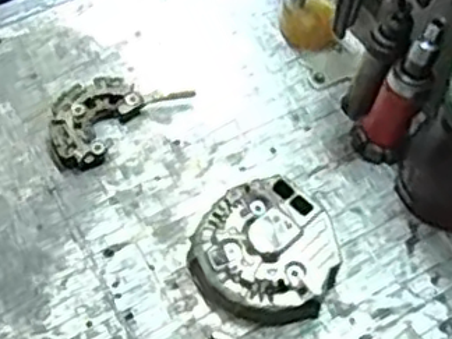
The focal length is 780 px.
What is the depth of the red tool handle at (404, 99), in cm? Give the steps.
Endpoints: (437, 18), (367, 160)
Real size ≈ 13.1 cm
Size in pixels = √((437 − 367)² + (160 − 18)²) = 158 px
Distance = focal length × real size / size in pixels = 780 × 13.1 / 158 = 64.7 cm
